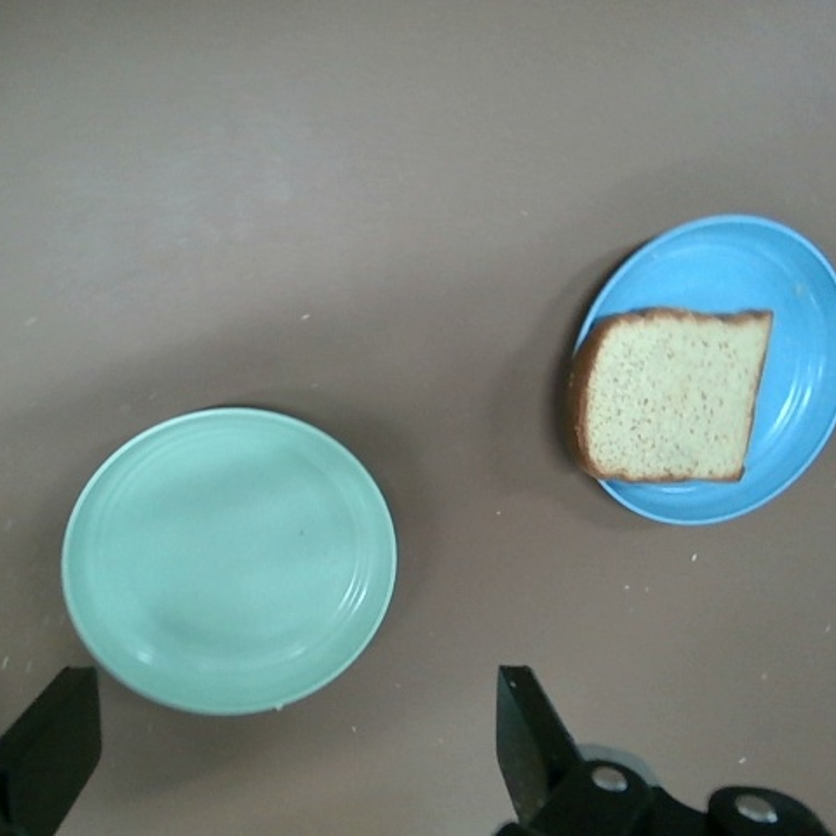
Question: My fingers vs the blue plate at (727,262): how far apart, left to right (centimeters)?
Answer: For the blue plate at (727,262): 25.3 cm to the right.

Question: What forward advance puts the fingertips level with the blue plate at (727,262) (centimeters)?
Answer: The blue plate at (727,262): 27.5 cm.

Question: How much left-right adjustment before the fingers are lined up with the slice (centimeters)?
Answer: It's 20.3 cm to the right.

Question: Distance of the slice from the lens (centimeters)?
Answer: The depth is 40.4 cm.

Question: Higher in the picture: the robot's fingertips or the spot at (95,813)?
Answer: The robot's fingertips are higher in the picture.

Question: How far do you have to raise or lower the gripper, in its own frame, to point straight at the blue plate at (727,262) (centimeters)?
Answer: 14.2 cm up in the wrist view.

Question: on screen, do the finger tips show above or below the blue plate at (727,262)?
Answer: The finger tips appear below the blue plate at (727,262) in the picture.

